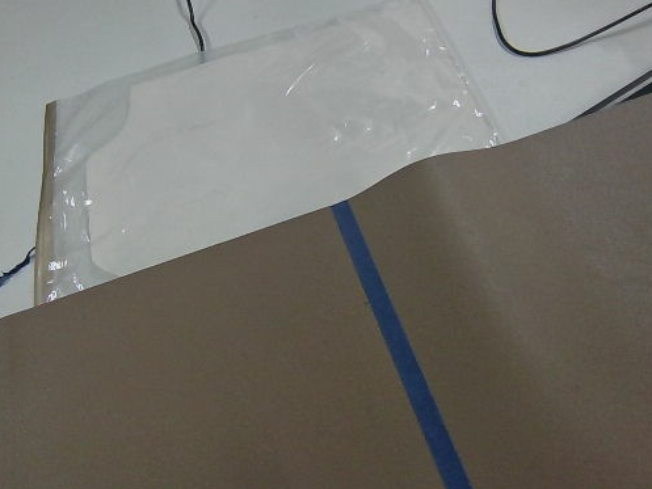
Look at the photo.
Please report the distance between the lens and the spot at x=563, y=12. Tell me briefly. Close to 54.9 centimetres.
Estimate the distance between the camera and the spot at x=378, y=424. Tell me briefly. Maybe 27.1 centimetres.
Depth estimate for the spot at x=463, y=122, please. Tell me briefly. Approximately 49.8 centimetres.
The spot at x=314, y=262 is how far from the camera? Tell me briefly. Maybe 32.1 centimetres.
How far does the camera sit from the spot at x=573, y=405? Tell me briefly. Somewhere near 26.4 centimetres.
